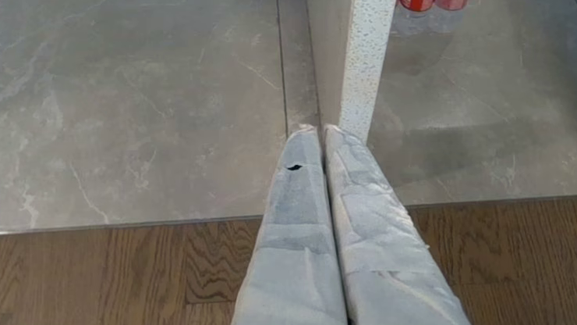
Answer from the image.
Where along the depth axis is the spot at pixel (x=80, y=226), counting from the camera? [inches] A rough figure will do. about 31 inches
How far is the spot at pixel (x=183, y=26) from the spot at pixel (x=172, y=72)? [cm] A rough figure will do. about 12 centimetres
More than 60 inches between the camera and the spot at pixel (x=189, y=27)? no
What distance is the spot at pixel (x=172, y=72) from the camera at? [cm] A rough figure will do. about 96 centimetres
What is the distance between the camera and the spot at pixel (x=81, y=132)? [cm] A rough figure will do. about 89 centimetres
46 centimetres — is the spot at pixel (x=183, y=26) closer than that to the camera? no
